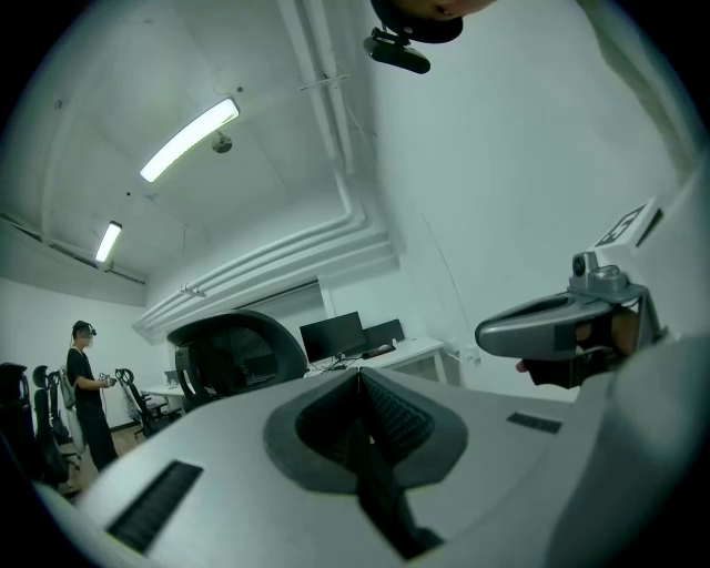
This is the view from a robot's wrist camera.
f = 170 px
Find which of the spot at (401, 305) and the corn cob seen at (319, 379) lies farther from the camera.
Corn cob not found.
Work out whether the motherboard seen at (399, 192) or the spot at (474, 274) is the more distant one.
Not visible.
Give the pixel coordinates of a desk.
(414, 353)
